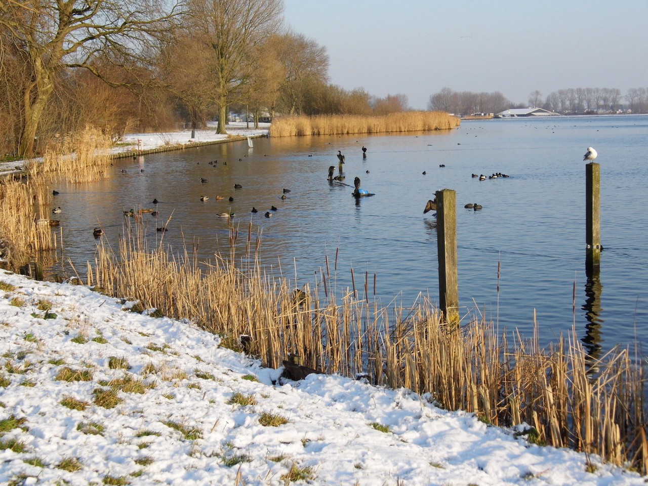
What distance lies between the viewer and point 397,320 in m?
6.74

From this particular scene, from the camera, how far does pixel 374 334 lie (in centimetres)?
701

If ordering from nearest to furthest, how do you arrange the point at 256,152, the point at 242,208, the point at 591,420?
the point at 591,420
the point at 242,208
the point at 256,152

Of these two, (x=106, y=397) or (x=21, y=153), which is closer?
(x=106, y=397)

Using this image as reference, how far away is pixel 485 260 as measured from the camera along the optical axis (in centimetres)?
1233

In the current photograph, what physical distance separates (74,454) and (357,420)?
79.4 inches

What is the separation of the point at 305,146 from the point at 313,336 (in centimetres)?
4151

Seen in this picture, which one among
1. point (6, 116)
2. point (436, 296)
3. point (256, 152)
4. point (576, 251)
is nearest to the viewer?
point (436, 296)

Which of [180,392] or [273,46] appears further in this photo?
[273,46]

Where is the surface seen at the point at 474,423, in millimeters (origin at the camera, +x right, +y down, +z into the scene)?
(1098, 1324, 4953)

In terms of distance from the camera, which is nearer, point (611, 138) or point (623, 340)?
point (623, 340)

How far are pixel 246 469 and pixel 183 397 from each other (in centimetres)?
127

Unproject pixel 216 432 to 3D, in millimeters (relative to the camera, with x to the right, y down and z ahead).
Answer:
(-696, 1233, 4402)

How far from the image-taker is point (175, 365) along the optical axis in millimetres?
5820

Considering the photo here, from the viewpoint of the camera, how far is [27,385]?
475 cm

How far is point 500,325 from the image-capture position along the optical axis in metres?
8.62

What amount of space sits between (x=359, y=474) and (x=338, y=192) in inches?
775

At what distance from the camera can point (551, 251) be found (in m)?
13.0

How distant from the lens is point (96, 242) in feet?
47.3

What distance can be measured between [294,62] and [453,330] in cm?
7351

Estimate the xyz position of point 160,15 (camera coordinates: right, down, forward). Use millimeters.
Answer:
(-6881, -9561, 28438)

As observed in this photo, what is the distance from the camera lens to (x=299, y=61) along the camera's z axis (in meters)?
77.1

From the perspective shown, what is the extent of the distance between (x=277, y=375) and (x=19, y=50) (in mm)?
18535
